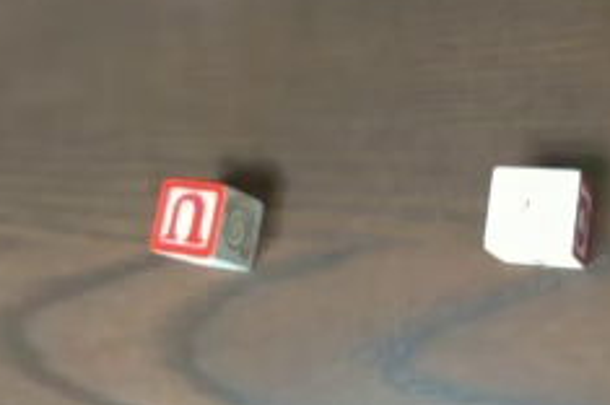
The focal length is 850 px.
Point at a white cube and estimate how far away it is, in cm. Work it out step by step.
Location: (538, 214)
Endpoints: (488, 214), (589, 220)
Apparent span = sqrt((589 - 488)^2 + (220 - 214)^2) = 101 px
True span: about 3.4 cm
Distance from the camera = focal length * true span / apparent span = 850 * 3.4 / 101 = 28.6 cm
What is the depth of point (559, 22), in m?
0.322
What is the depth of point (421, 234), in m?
0.327
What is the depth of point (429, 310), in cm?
32.0
